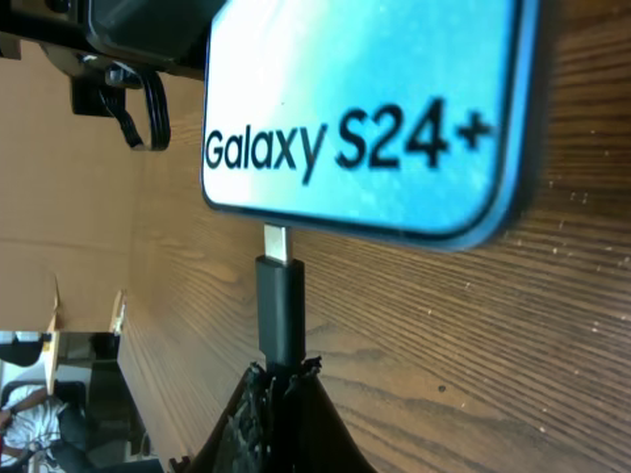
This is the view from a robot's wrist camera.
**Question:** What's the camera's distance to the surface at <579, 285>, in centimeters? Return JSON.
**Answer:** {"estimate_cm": 15.2}

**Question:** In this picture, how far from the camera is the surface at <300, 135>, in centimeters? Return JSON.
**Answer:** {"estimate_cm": 7.6}

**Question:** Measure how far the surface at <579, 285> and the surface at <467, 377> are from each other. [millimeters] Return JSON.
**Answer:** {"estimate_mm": 59}

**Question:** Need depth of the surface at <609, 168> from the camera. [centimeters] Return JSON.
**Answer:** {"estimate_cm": 14.9}

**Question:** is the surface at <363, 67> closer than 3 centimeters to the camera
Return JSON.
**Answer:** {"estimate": false}

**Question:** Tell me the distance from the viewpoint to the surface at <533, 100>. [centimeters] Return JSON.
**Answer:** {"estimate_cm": 4.9}

